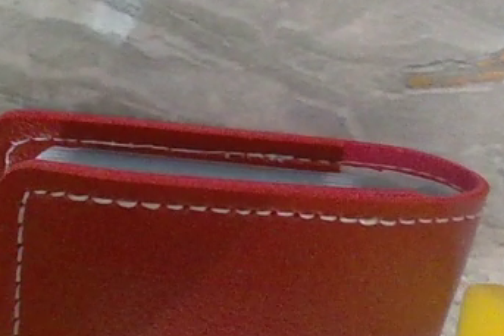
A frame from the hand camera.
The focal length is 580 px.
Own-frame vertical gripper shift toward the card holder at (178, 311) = up
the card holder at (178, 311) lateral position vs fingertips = 8 mm to the left
